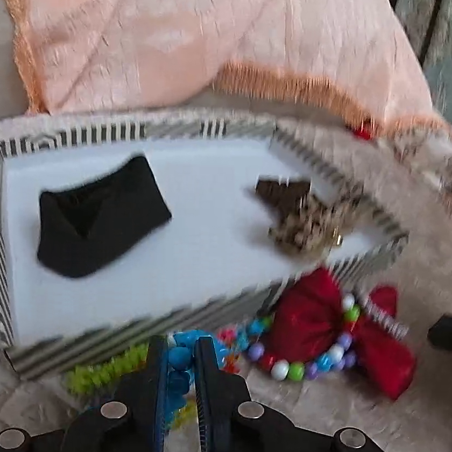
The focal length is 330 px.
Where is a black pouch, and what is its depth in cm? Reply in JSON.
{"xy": [97, 218], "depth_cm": 18.9}
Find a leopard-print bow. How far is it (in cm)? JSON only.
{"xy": [312, 224], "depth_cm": 24.4}
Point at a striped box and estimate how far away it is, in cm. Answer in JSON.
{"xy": [129, 329], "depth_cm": 15.5}
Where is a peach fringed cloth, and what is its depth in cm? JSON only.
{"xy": [210, 25], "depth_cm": 38.0}
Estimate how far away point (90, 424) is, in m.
0.072
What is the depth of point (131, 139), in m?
0.321
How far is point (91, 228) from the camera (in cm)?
18.5
